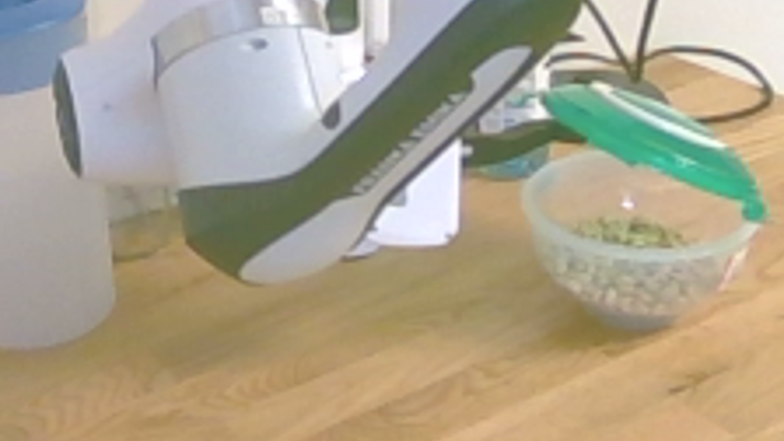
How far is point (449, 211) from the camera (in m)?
0.882
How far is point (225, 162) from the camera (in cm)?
67.9
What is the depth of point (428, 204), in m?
0.874
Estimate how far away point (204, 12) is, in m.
0.699
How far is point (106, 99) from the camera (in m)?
0.746
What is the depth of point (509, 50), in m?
0.563
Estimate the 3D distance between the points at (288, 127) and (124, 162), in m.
0.128
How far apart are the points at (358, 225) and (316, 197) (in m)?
0.039
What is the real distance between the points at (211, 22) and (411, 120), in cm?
14.3
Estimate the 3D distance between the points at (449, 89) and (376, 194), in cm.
8.8
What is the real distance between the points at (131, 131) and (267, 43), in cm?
10.8
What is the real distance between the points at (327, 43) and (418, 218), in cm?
20.8
